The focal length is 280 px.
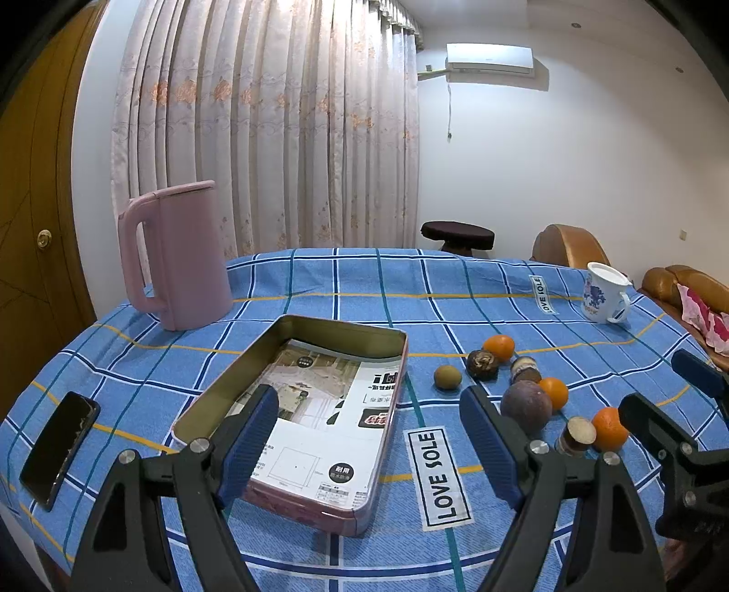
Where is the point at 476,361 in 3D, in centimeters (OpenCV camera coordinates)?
(12.0, 5.3, 28.9)

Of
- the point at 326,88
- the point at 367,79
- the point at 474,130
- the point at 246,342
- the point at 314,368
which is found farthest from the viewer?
the point at 474,130

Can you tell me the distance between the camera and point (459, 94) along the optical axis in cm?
191.7

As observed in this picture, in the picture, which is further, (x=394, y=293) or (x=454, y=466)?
(x=394, y=293)

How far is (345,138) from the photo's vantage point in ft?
4.720

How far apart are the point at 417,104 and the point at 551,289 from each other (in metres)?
2.437

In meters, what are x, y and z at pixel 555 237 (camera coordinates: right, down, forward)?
(1.115, -0.455, 1.344)

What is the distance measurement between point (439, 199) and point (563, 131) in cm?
143.9

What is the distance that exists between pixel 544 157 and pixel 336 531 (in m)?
2.774

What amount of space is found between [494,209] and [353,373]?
2545 millimetres

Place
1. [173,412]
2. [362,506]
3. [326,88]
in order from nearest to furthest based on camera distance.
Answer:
[362,506] → [173,412] → [326,88]

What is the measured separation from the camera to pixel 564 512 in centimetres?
13.2

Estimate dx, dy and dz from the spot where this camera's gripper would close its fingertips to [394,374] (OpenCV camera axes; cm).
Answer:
(2.9, 2.9, 15.9)

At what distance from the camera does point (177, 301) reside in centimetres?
34.0

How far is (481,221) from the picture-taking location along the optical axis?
7.873 ft

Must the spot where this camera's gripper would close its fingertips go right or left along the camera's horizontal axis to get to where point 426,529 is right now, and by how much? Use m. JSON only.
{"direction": "right", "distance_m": 0.040}

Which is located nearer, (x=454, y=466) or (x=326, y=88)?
(x=454, y=466)

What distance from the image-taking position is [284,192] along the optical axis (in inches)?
48.82

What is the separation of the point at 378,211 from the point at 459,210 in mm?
901

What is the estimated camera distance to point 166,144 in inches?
25.43

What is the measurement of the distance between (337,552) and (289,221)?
1393 millimetres

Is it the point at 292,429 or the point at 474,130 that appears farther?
the point at 474,130

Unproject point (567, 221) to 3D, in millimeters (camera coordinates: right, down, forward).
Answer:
(1811, -838, 1954)

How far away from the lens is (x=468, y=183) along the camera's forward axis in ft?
7.566

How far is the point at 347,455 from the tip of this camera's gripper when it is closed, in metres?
0.106

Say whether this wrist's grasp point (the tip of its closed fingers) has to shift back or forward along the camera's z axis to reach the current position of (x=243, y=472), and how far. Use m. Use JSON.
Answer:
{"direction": "back", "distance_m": 0.059}

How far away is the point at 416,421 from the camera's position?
9.28 inches
